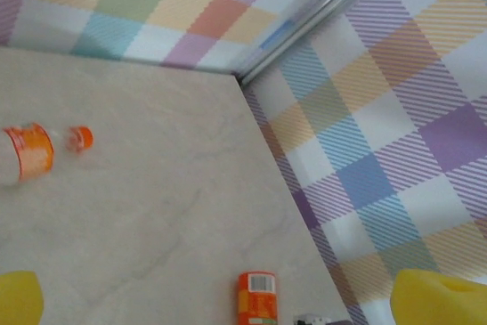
How far away from the viewer does the white-labelled bottle at (7, 156) sit? 33.6 cm
How far apart sideways are the gripper tips and the white-labelled bottle at (7, 156), and in what direction? 19.9 cm to the left
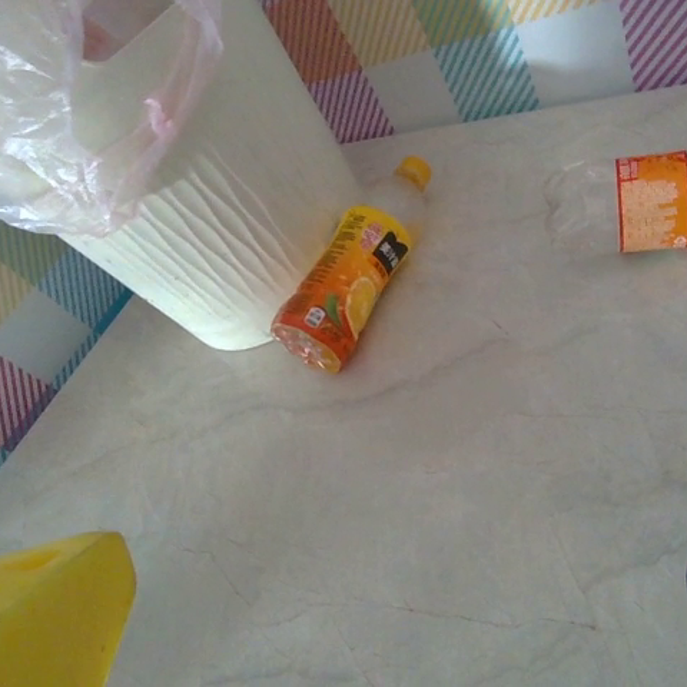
How far away from the viewer does the orange label at (654, 182) sit? 33.3 cm
How far apart sideways are the gripper tips and the orange label at (654, 182), and in what direction? 14.8 cm to the right
